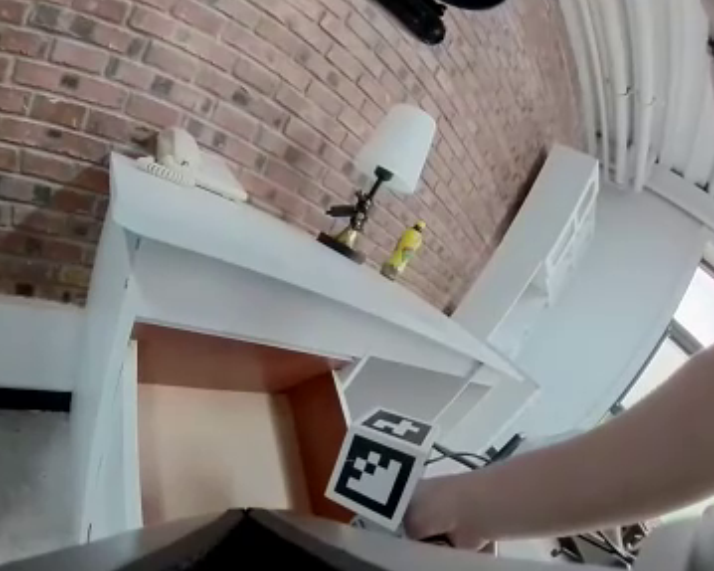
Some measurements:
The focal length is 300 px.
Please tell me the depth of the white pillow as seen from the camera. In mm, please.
not in view
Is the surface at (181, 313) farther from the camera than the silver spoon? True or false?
not in the image
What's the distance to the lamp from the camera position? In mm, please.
704
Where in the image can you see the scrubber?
can't see any scrubber
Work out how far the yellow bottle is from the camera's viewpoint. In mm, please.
1036
